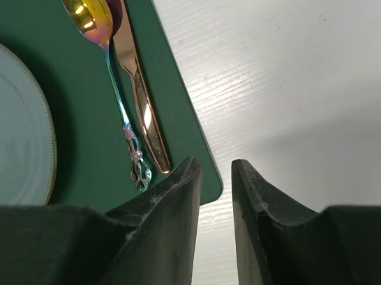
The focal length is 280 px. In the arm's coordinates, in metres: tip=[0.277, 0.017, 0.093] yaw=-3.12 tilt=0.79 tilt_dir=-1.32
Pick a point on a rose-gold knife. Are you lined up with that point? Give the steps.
Rose-gold knife: at (134, 82)
Spot straight below the gripper: (239, 140)
Error right in the picture: about -0.094 m
Error up in the picture: about 0.050 m
Picture right, in the arm's axes = (cos(yaw), sin(yaw)) = (cos(-3.12), sin(-3.12)) = (-1.000, -0.022)
Picture up, in the arm's axes = (-sin(yaw), cos(yaw)) = (0.022, -1.000)
Move = error right * picture right + error up * picture up = -0.094 * (-1.000, -0.022) + 0.050 * (0.022, -1.000) = (0.095, -0.048) m
Goal = tip + move = (0.277, 0.017) + (0.095, -0.048) = (0.372, -0.031) m
Distance to move = sqrt(0.095^2 + (-0.048)^2) = 0.106 m
Lined up (within 0.02 m)? 0.106 >= 0.02, so no
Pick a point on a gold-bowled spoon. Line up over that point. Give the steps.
Gold-bowled spoon: at (86, 1)
Spot straight below the gripper: (239, 140)
Error right in the picture: about -0.122 m
Error up in the picture: about 0.114 m
Picture right, in the arm's axes = (cos(yaw), sin(yaw)) = (cos(-3.12), sin(-3.12)) = (-1.000, -0.022)
Picture up, in the arm's axes = (-sin(yaw), cos(yaw)) = (0.022, -1.000)
Move = error right * picture right + error up * picture up = -0.122 * (-1.000, -0.022) + 0.114 * (0.022, -1.000) = (0.125, -0.111) m
Goal = tip + move = (0.277, 0.017) + (0.125, -0.111) = (0.402, -0.094) m
Distance to move = sqrt(0.125^2 + (-0.111)^2) = 0.167 m
Already lined up (within 0.02 m)? 0.167 >= 0.02, so no
